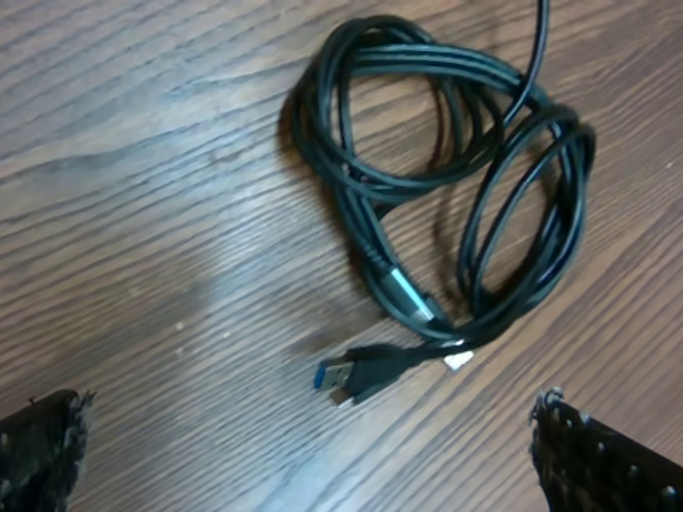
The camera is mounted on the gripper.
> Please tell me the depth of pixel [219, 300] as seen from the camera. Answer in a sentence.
The distance between the lens and pixel [219, 300] is 191 mm.
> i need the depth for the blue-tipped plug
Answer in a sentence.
From where the picture was taken, the blue-tipped plug is about 170 mm away.
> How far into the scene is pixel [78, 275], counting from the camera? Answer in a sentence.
Measured from the camera, pixel [78, 275] is 172 mm away.
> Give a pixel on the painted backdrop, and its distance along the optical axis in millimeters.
I can't spot any painted backdrop.
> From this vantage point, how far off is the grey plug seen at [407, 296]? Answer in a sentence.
The grey plug seen at [407, 296] has a depth from the camera of 196 mm.
